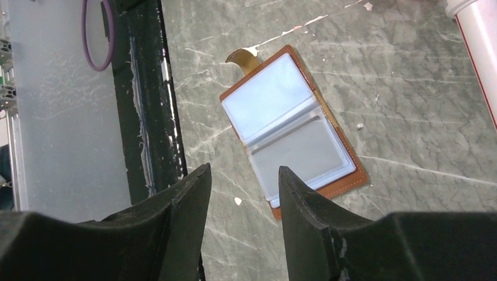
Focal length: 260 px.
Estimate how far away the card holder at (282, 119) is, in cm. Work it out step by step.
Real span: about 9.9 cm
Opposite edges: (243, 143), (326, 105)
Span in pixels = sqrt((326 - 243)^2 + (143 - 105)^2) = 91 px
Depth = focal length * real span / span in pixels = 260 * 9.9 / 91 = 28.3 cm
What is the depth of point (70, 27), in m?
0.49
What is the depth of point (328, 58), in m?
0.25
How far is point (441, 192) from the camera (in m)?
0.21
